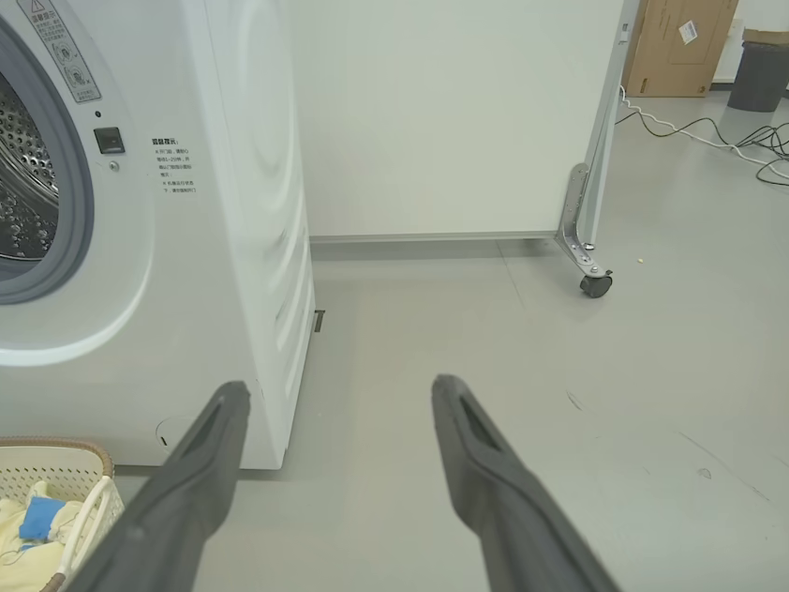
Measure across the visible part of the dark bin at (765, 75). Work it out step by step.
Actual size ~ 23.0 cm
Opposite edges: (739, 69), (788, 81)
Size in the image = sqrt((788 - 739)**2 + (81 - 69)**2) = 50 px
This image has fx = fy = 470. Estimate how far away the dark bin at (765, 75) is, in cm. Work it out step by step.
Depth = focal length * actual size / size in the image = 470 * 23.0 / 50 = 216.2 cm
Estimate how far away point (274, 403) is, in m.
0.606
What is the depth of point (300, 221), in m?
0.790
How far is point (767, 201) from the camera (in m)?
1.324
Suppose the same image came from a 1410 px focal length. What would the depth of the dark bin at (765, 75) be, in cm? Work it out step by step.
Depth = focal length * actual size / size in the image = 1410 * 23.0 / 50 = 648.6 cm
